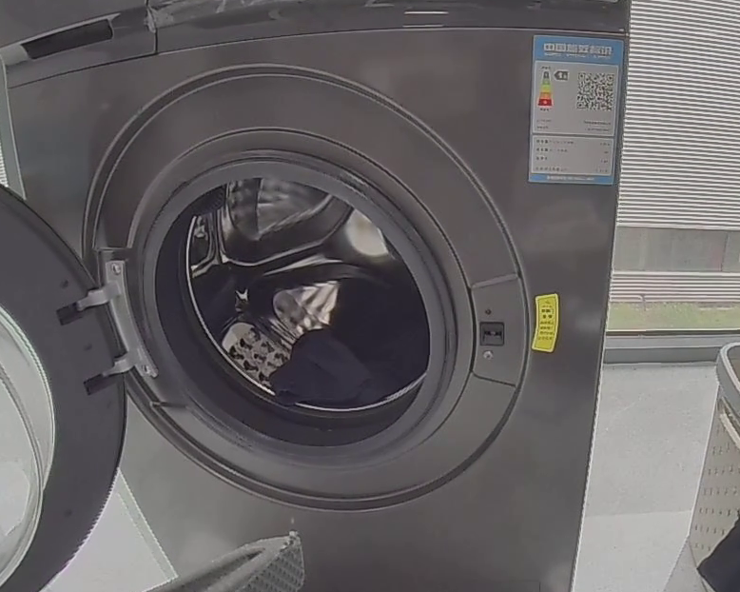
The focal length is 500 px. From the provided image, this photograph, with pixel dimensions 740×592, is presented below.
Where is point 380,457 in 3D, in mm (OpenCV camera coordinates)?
(7, 168, 510)

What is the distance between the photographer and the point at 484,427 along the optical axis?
1.515 feet

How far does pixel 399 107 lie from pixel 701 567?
610 mm

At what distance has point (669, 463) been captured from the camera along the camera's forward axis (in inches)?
31.46

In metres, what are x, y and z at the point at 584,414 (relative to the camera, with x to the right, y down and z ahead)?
(0.195, 0.114, 0.423)

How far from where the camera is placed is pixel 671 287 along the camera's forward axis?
1.096 meters

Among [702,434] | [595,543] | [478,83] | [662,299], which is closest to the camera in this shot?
[478,83]

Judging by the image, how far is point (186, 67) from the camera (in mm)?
392

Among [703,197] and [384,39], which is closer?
[384,39]

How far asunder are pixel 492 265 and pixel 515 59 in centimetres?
16.3

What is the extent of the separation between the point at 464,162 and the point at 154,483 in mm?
561

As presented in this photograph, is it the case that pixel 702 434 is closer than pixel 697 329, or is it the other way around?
pixel 702 434

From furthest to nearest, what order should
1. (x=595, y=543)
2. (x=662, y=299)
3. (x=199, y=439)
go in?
(x=662, y=299), (x=595, y=543), (x=199, y=439)

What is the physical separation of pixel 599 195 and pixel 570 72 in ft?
0.315

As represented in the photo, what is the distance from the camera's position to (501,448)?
0.463m

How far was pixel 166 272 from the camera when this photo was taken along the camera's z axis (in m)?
0.513

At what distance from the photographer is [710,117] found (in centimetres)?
90.5

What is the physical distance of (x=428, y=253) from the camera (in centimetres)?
40.6

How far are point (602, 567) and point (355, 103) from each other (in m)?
0.720

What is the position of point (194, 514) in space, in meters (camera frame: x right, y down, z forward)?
(-0.242, 0.281, 0.634)

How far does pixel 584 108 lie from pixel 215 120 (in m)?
0.298

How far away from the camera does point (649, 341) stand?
1115 millimetres

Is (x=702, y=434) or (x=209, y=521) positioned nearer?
(x=209, y=521)
